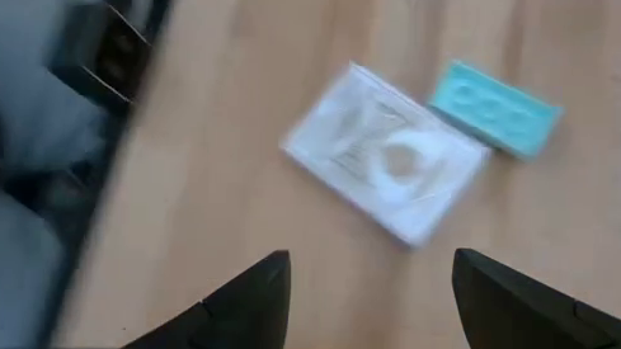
<question>what depth is point (480, 311) at</question>
<answer>Approx. 8.5 centimetres.</answer>
<question>the depth at point (352, 53)?</question>
<answer>Approx. 25.3 centimetres.</answer>
<question>Work out how far point (620, 284) is from the camera's viewpoint.</question>
<answer>Approx. 19.3 centimetres.</answer>
<question>Quick one: depth of point (408, 344)?</question>
<answer>Approx. 20.1 centimetres.</answer>
